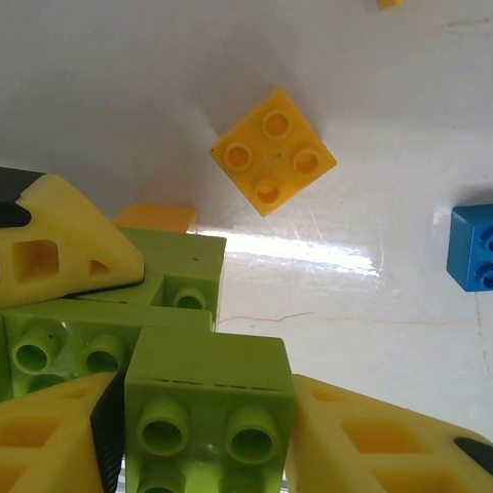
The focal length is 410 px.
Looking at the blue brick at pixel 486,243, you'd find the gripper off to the left in this shot.
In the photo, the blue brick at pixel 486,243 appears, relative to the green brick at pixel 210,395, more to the right.
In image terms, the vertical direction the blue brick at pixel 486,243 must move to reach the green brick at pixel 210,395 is down.
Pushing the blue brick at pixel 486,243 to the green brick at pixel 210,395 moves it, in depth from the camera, closer
